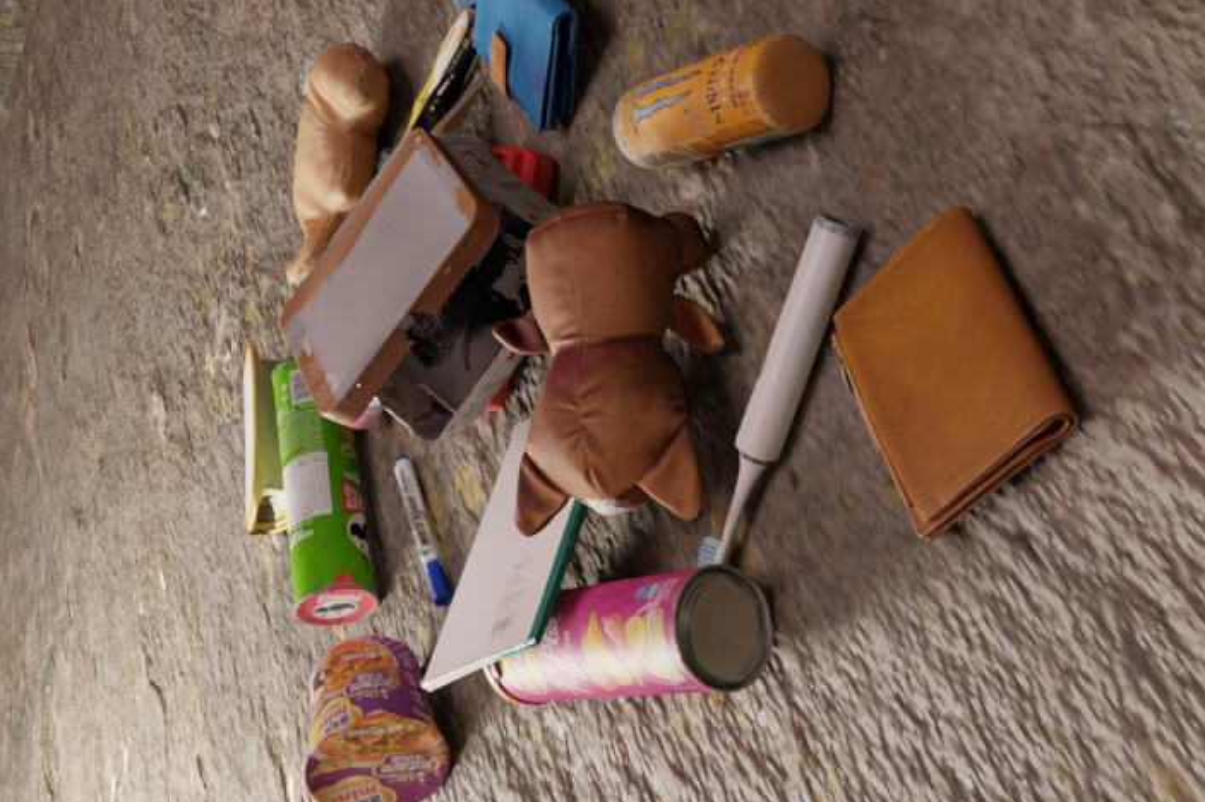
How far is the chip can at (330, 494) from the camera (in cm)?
137.1
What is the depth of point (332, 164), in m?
1.42
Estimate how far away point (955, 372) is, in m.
0.75
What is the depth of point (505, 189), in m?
1.14
